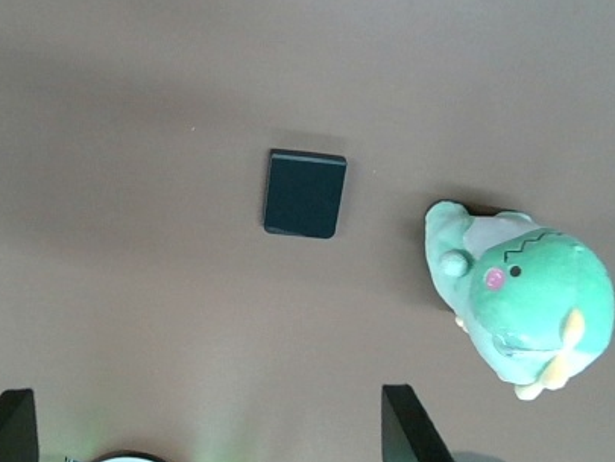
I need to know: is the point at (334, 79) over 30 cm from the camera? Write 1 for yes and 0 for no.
1
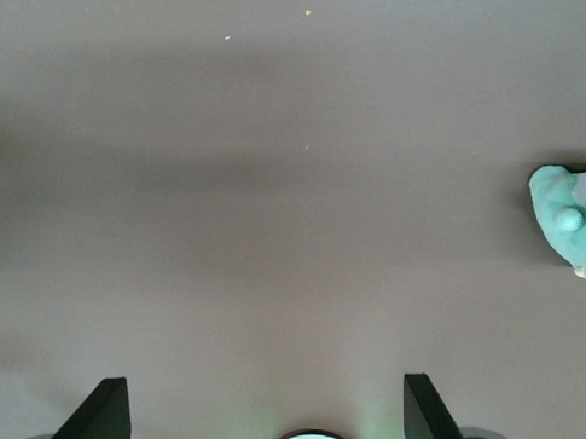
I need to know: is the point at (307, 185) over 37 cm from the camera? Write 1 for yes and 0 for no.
1
